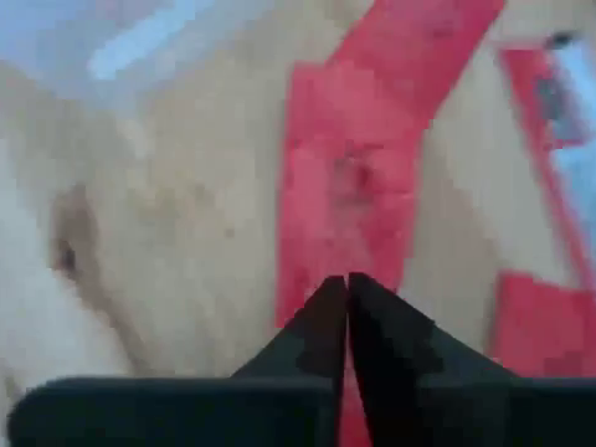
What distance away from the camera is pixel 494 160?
16.4 cm

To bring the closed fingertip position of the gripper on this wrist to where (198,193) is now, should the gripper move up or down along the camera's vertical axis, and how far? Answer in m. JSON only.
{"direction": "up", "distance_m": 0.030}

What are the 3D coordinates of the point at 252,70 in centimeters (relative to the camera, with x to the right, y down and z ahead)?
(-1.8, -6.1, 16.0)

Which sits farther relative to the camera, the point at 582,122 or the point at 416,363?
the point at 582,122

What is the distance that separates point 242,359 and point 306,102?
0.315ft

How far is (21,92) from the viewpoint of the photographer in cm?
14.5

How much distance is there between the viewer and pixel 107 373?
12.6 cm

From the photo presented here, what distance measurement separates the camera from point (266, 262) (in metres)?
0.14

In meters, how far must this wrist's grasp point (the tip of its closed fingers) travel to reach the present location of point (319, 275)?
0.03

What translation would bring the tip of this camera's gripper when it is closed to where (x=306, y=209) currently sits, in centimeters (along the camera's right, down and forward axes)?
(-1.2, -2.4, 3.6)

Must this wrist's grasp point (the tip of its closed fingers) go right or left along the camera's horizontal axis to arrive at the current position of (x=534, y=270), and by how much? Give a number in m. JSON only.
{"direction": "right", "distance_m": 0.078}

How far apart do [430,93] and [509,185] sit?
5.0cm

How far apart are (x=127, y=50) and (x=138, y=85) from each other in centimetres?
1.6

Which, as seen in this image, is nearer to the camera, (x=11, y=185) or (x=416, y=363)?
(x=416, y=363)

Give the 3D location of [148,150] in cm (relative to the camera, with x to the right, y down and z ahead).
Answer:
(-5.3, -2.6, 14.6)

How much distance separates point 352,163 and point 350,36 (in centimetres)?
5.7

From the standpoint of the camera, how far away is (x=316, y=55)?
164 mm

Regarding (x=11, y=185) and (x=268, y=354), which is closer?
(x=268, y=354)

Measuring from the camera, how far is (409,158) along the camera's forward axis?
156 millimetres

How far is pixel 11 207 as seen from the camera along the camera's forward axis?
13.5 centimetres

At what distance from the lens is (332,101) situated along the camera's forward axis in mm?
156

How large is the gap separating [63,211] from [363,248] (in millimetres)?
102

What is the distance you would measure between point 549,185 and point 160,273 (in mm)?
158

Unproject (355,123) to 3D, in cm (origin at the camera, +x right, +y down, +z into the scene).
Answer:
(2.2, -3.9, 15.4)

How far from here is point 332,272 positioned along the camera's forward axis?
0.457 ft
